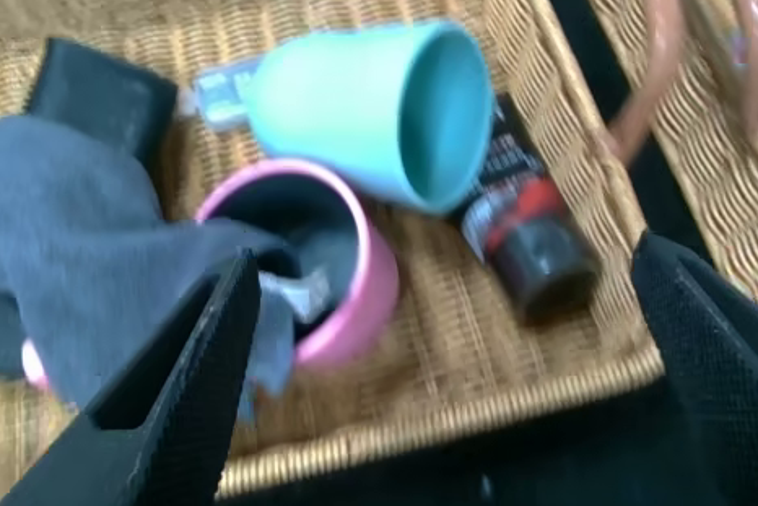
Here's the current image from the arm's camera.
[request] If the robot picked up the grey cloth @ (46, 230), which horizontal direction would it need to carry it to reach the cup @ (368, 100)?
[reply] Right
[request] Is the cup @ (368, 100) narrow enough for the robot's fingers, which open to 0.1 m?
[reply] Yes
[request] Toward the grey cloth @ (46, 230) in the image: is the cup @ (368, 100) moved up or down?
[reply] Down
